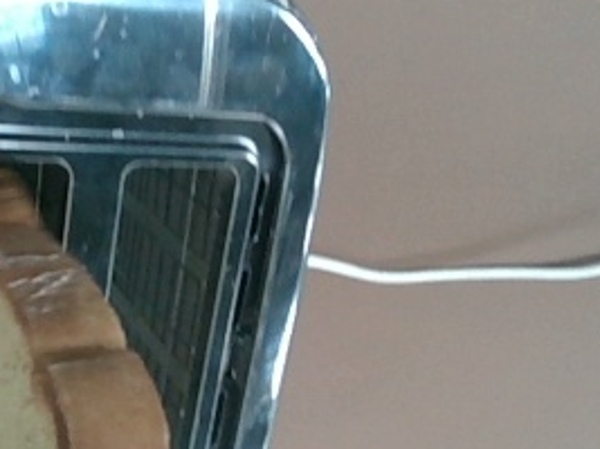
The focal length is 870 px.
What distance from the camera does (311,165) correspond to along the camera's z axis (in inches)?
10.75

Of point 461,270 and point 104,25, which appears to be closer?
point 104,25

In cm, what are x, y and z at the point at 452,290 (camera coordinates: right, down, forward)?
(9.6, 4.3, 58.6)

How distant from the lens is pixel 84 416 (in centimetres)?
13.7

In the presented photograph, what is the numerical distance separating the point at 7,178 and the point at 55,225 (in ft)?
0.063

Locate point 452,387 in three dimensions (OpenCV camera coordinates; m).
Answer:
(0.102, 0.112, 0.619)

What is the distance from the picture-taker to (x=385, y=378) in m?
0.584

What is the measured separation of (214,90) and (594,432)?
0.571 metres

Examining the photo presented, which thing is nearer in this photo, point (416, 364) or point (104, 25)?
point (104, 25)

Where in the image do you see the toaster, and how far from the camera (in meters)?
[268, 147], 0.262 meters

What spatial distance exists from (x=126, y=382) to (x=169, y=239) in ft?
0.526

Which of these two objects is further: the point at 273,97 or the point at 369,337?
the point at 369,337

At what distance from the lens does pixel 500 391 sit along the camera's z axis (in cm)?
64.6

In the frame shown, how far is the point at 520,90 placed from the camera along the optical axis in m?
0.556

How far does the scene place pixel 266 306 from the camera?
28.6 centimetres

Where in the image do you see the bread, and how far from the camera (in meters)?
(28, 371), 0.148 meters

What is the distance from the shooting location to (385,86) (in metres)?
0.504

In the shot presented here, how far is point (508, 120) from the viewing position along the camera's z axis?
1.836 feet

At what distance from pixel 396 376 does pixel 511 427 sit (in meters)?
0.128
